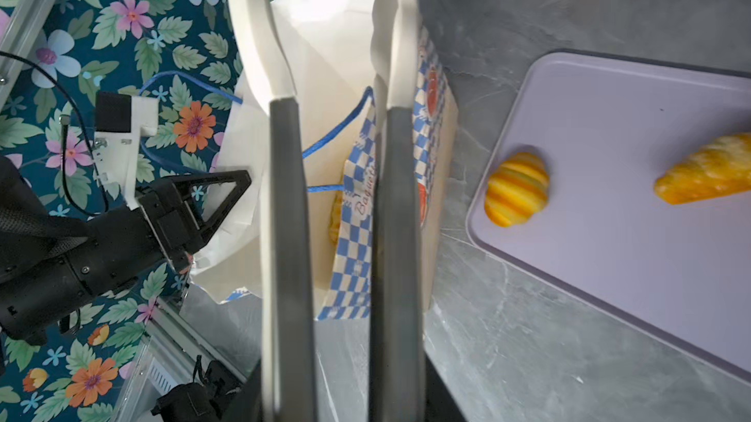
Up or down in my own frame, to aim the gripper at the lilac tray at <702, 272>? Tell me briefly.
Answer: The gripper should go down.
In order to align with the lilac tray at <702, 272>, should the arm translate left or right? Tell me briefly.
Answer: Right, I think.
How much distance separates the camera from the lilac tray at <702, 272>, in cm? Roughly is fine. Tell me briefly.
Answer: About 35cm.
